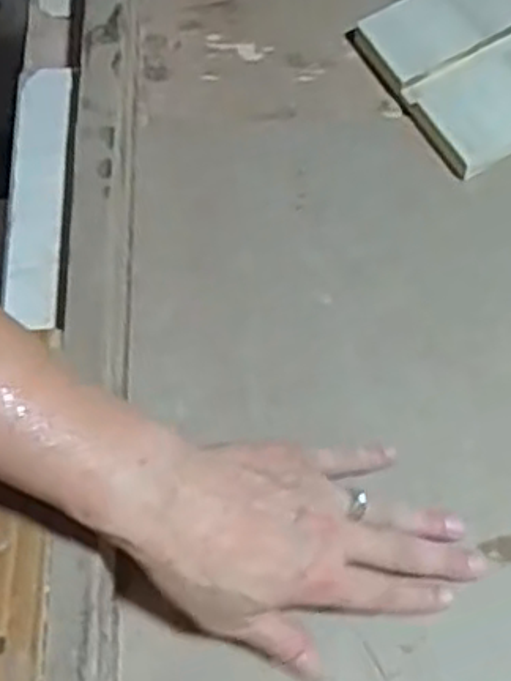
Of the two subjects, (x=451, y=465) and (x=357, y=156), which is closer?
(x=451, y=465)

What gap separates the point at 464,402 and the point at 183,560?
213 mm

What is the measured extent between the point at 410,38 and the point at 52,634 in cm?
46.2

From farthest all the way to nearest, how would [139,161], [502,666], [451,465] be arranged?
[139,161] > [451,465] > [502,666]

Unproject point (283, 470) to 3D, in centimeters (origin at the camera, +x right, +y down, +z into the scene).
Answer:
(1.4, 6.7, 46.5)

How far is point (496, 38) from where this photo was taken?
25.69 inches

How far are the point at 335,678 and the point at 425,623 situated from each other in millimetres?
58

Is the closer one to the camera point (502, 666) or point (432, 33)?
point (502, 666)

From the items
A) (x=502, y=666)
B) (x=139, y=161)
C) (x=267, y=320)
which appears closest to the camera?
(x=502, y=666)

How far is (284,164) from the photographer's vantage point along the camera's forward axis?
634 millimetres

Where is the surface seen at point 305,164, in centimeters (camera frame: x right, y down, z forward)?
(3.5, -11.9, 63.4)

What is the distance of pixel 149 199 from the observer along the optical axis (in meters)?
0.633

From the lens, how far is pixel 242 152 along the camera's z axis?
25.15 inches

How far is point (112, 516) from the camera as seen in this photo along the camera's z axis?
0.417 metres

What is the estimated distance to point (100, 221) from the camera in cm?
55.4

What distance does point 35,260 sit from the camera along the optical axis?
1.853 ft

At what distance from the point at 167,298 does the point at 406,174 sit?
7.18 inches

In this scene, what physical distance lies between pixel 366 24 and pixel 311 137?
0.323 ft

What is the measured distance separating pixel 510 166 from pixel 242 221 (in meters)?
0.184

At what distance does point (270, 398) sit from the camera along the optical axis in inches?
21.99

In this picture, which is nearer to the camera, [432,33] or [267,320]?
[267,320]

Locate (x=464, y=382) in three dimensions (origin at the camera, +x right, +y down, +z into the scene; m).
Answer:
(0.129, 0.026, 0.556)

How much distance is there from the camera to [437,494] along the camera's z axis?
0.524 meters
